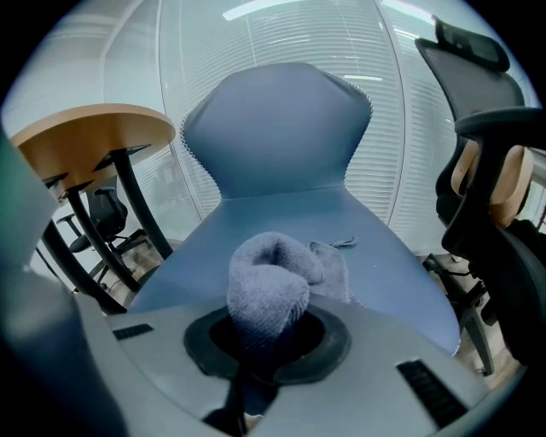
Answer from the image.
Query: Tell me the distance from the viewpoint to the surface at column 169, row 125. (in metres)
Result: Depth: 0.353 m.
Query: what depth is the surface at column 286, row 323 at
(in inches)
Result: It's about 2.7 in away.
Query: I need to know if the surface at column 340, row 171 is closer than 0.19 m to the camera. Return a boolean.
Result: False
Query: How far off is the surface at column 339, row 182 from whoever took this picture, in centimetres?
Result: 31.3 cm or so.
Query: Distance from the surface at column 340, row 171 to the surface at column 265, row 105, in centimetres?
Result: Close to 24.8 cm.
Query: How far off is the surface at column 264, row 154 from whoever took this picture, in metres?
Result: The depth is 0.293 m.
